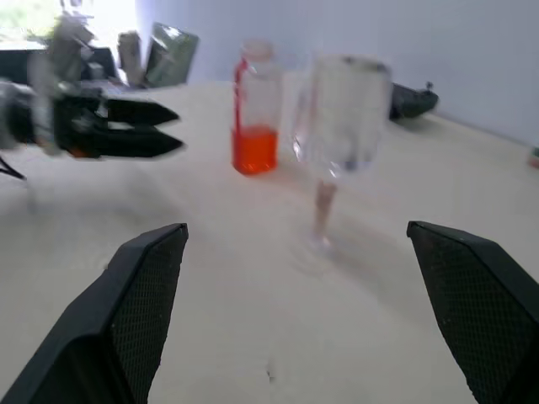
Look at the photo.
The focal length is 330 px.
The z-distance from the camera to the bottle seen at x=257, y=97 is 15 in.
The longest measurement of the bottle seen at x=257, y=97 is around 6 in.
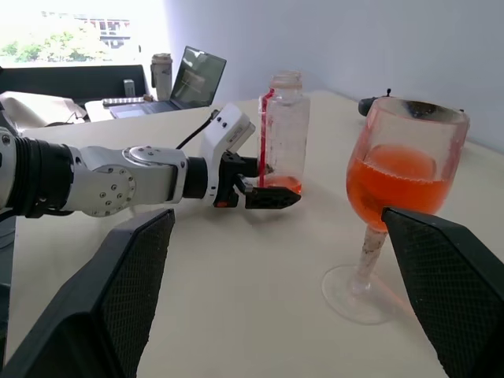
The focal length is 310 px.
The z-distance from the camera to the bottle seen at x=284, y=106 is 13 in.
